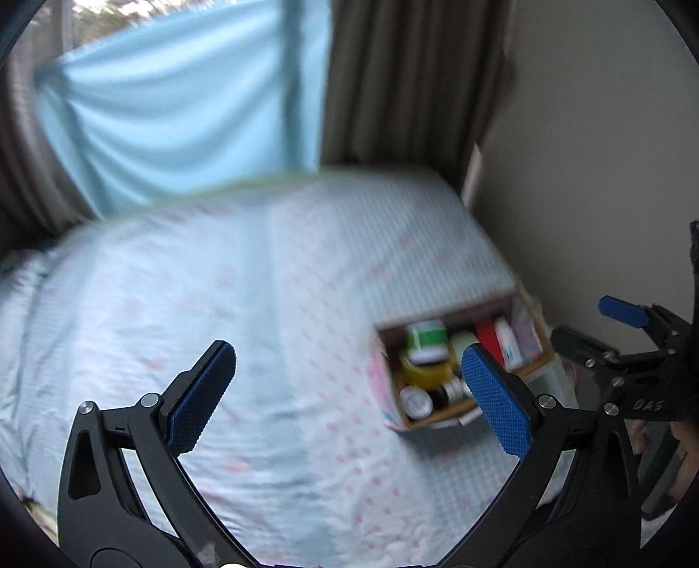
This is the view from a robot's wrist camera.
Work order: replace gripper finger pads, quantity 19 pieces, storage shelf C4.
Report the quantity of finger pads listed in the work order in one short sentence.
The work order lists 19 pieces.
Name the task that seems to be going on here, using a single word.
Organizing
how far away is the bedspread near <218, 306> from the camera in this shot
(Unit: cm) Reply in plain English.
The estimated depth of the bedspread near <218, 306> from the camera is 53.0 centimeters.
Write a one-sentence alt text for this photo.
A wrist-camera view shows black gripper fingers with blue pads above a bed holding an open box of small containers.
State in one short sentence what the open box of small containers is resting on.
The open box is resting on a bed with a patterned cover.
